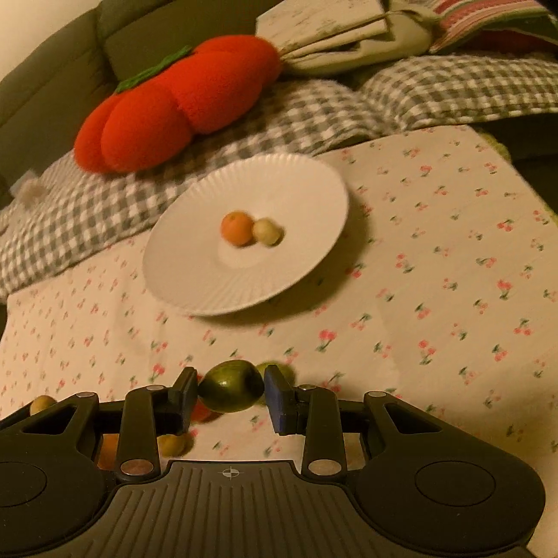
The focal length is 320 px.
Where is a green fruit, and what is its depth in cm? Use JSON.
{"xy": [232, 386], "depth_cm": 13.0}
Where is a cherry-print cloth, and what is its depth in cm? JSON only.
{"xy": [442, 297], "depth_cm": 20.8}
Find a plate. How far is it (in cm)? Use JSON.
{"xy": [194, 272], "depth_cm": 31.7}
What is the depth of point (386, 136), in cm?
30.7
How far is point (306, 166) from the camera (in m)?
0.307
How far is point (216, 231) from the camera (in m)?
0.351
